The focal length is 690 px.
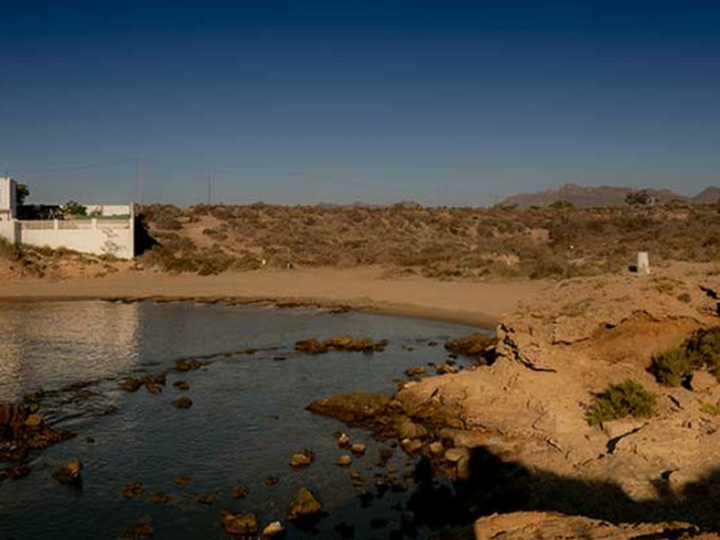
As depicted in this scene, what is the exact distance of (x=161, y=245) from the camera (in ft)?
192

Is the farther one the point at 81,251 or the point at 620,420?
the point at 81,251

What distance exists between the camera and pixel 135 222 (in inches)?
2300

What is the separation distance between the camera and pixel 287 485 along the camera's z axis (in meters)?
14.0

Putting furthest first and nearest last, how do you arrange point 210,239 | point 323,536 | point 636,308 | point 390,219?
point 390,219 > point 210,239 > point 636,308 > point 323,536

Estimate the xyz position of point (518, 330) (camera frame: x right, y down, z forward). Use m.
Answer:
(4.04, 1.55, 17.77)

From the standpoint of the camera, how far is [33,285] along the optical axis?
44263 millimetres

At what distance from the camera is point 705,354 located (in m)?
14.6

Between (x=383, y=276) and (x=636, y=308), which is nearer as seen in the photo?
(x=636, y=308)

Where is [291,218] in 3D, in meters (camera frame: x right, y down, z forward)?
(-7.39, -5.59, 74.36)

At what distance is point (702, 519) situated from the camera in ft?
33.1

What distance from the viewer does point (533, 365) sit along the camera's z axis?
17.1 meters

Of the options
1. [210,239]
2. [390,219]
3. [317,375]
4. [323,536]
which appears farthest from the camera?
[390,219]

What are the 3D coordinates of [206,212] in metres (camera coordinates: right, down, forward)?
(-16.55, -6.21, 73.68)

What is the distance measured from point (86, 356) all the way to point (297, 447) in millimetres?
13178

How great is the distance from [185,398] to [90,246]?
3452 cm

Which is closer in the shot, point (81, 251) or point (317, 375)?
point (317, 375)

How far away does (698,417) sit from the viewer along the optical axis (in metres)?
13.1

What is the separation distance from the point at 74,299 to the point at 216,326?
13.3m

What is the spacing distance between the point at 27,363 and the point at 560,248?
41.6 metres

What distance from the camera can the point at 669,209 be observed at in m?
78.2

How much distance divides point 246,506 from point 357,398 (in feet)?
21.3

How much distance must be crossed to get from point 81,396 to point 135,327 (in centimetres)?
1224
